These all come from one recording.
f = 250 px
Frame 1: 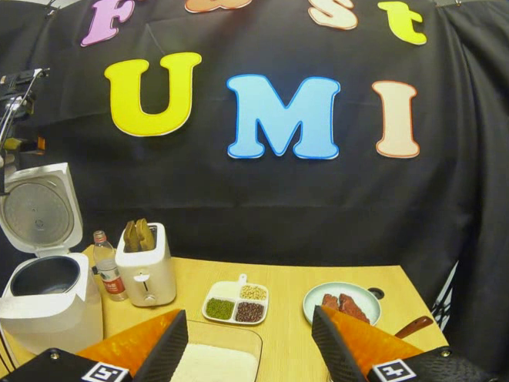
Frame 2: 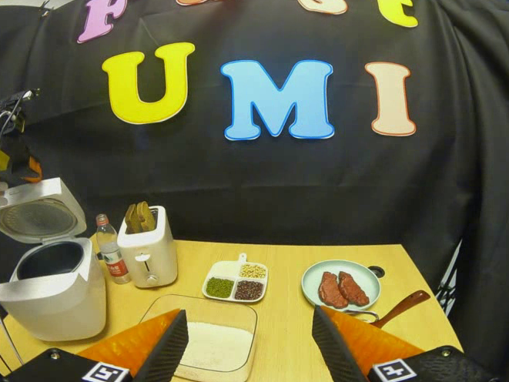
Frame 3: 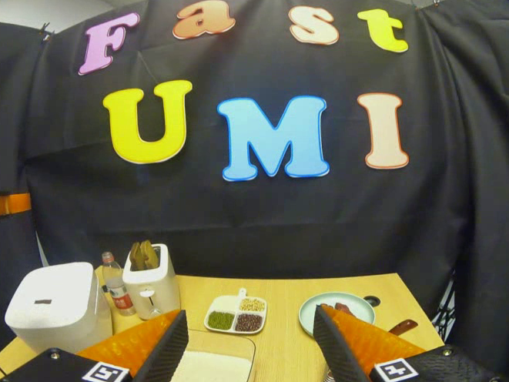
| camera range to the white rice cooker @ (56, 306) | 34.2 cm |
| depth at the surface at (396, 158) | 77.6 cm |
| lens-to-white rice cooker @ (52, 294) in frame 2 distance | 29.3 cm |
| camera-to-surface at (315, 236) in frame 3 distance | 82.5 cm |
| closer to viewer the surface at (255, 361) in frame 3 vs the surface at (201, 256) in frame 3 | The surface at (255, 361) in frame 3 |
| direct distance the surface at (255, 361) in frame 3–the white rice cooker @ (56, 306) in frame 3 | 45.8 cm |
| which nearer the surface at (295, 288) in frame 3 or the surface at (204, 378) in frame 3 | The surface at (204, 378) in frame 3 |
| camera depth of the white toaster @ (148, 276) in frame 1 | 47.8 cm |
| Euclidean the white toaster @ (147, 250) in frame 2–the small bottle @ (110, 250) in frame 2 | 11.4 cm |
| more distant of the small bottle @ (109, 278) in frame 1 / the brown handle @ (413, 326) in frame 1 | The small bottle |
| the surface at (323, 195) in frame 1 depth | 77.9 cm |
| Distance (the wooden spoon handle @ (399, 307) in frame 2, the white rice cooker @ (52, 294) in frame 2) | 60.0 cm |
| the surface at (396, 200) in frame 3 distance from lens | 78.6 cm |
